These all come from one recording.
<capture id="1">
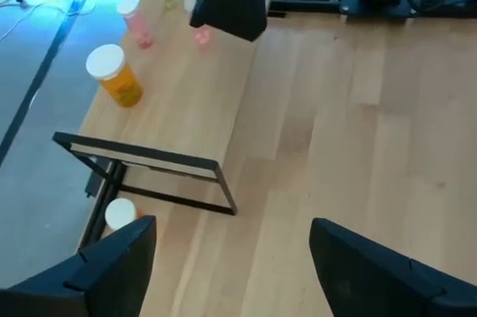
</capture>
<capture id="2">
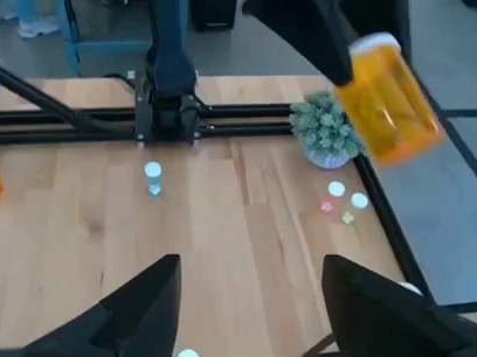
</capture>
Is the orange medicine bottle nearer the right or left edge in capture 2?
right
